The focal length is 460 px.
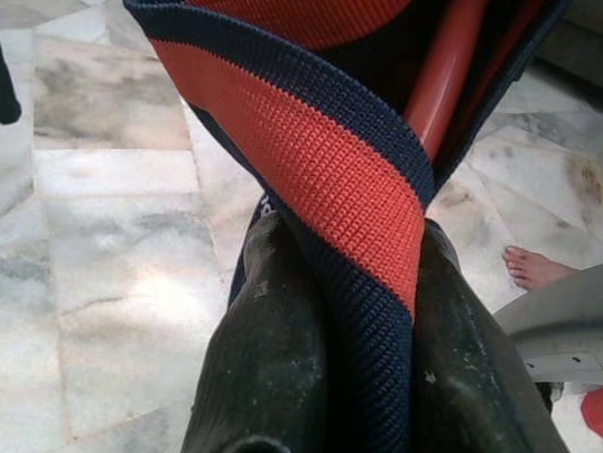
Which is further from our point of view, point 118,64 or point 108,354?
point 118,64

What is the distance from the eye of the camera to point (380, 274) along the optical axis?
0.187 feet

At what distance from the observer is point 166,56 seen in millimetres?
71

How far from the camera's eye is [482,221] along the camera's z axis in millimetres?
1000

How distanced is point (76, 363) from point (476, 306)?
0.784 metres

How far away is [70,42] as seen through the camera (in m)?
1.099

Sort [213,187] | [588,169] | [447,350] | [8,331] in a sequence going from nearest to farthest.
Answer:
[447,350] → [8,331] → [213,187] → [588,169]

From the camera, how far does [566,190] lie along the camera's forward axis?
1109 mm

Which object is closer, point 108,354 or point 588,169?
point 108,354

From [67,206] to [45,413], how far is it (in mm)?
366

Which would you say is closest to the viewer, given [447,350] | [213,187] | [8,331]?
[447,350]

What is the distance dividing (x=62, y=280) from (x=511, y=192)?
97.0 centimetres

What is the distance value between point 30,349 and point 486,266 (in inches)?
33.19

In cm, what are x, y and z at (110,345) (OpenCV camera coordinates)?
(-30.7, 19.2, 74.1)

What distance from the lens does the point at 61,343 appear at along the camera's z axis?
73.2 centimetres

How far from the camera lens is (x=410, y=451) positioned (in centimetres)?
5.5

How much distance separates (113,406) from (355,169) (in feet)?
2.478

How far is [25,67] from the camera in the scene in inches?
40.68

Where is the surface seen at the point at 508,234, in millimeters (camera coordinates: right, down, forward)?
(459, 19, 994)

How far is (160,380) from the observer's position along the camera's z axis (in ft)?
2.378

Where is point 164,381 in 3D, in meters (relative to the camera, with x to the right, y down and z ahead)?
(-0.216, 0.245, 0.726)

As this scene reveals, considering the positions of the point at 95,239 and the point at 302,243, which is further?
the point at 95,239

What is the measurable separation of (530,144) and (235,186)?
0.791 metres
